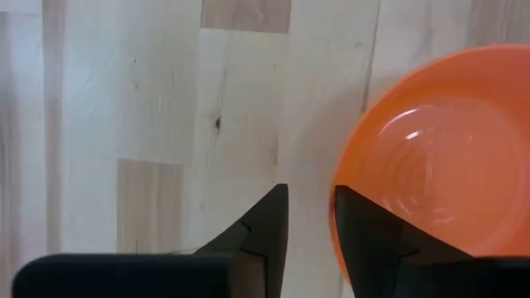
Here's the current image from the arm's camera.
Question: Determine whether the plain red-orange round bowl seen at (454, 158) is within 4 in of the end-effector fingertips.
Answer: yes

